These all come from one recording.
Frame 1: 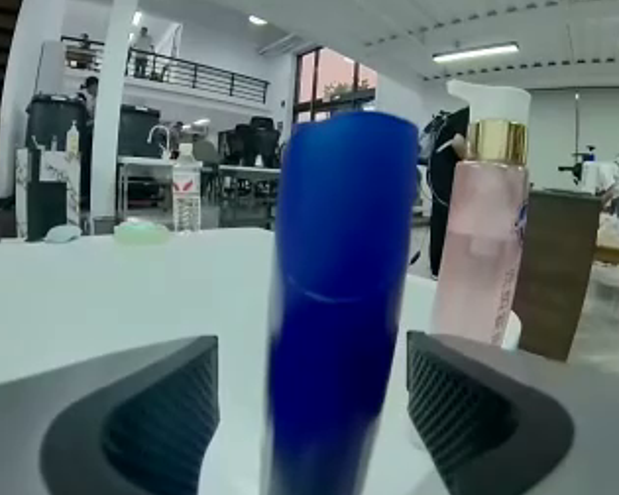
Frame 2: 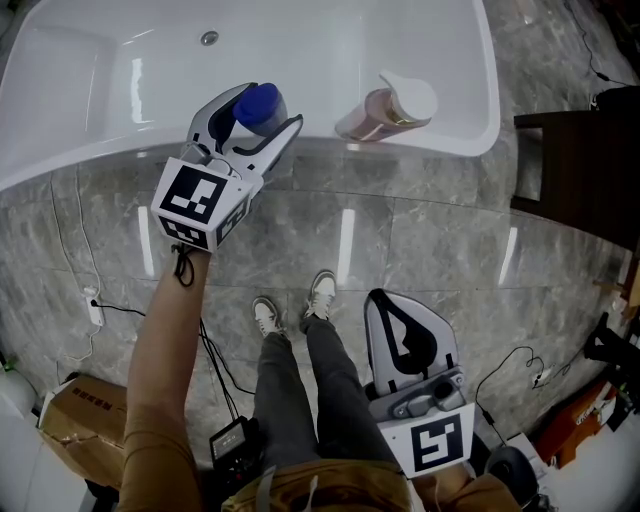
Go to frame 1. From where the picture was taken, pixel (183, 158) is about 0.68 m away.
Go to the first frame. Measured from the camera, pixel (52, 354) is 0.24 m away.
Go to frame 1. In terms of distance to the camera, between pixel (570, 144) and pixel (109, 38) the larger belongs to pixel (570, 144).
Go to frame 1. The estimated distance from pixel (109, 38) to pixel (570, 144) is 6.13 m.
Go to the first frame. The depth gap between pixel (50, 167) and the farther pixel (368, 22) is 1.49 m.
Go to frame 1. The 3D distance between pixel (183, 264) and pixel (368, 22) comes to 3.98 m.
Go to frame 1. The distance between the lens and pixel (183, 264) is 0.54 m.
